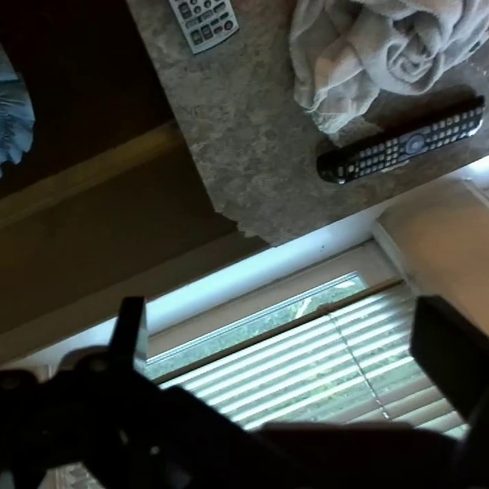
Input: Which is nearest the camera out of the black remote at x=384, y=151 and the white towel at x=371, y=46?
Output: The white towel.
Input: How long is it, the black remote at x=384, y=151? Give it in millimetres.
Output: 213 millimeters.
